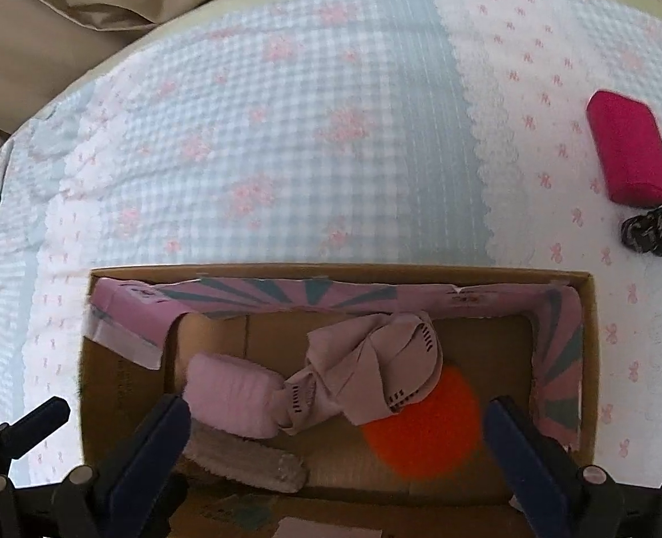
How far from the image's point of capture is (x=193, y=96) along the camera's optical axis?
1.225ft

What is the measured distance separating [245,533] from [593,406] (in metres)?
0.209

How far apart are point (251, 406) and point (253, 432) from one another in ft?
0.065

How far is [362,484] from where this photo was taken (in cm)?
22.0

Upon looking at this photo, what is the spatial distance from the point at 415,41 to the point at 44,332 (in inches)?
23.03

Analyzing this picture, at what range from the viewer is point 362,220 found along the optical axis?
0.272 meters

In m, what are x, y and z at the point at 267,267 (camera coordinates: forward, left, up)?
(0.181, 0.033, 0.001)

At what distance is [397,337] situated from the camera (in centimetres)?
19.7

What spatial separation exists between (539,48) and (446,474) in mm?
407

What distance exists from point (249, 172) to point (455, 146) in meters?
0.185

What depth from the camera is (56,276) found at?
377mm

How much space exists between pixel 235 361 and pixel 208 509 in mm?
114

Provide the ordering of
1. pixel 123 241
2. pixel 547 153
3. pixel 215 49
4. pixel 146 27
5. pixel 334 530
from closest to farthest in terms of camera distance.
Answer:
pixel 334 530 < pixel 547 153 < pixel 123 241 < pixel 215 49 < pixel 146 27

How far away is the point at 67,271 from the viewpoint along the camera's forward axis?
0.371 metres

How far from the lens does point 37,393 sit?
344mm

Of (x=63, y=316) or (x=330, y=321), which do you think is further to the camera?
(x=63, y=316)

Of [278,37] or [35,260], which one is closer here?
[278,37]

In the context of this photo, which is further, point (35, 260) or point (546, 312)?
point (35, 260)

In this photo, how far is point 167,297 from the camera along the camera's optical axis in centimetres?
23.4

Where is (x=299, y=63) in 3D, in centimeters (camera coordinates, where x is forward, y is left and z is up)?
(33.7, 3.4, 22.6)

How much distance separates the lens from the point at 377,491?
0.707 ft

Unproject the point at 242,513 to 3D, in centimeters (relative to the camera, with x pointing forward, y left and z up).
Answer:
(19.4, 6.2, -16.6)

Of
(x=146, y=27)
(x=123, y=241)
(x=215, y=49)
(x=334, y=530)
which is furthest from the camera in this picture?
(x=146, y=27)
